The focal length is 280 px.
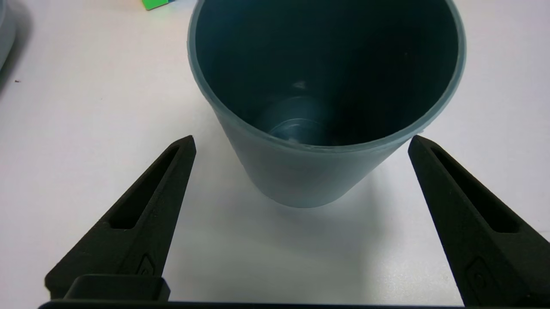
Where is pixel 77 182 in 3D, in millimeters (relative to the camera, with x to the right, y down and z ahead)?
(-122, 16, 169)

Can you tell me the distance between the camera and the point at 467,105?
182 mm

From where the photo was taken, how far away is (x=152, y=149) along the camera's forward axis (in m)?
0.175

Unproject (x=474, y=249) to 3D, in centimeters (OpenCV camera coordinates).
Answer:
(5.4, 2.5, 7.5)

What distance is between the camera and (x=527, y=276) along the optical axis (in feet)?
0.199

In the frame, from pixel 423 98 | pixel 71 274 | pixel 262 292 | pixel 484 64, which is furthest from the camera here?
pixel 484 64

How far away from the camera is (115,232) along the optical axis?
71 millimetres

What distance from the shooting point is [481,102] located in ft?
0.599

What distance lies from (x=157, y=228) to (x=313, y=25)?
95mm

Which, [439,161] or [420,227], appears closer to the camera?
[439,161]

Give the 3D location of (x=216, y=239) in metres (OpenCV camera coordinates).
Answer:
(-0.034, 0.047, 0.156)

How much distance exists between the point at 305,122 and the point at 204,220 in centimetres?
8.4

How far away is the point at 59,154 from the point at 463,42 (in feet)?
0.703

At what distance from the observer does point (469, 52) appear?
0.196 meters

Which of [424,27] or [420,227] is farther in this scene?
[420,227]

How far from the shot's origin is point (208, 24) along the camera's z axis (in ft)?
0.268

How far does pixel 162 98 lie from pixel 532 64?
0.840 feet

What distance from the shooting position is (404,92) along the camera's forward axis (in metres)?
0.097

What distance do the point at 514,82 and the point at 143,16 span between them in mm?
271

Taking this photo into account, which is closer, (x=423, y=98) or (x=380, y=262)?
(x=423, y=98)

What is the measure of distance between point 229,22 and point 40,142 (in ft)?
0.542

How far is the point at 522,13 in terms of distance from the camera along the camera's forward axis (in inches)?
8.15

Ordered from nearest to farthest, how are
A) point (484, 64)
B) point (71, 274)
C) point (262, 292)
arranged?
1. point (71, 274)
2. point (262, 292)
3. point (484, 64)
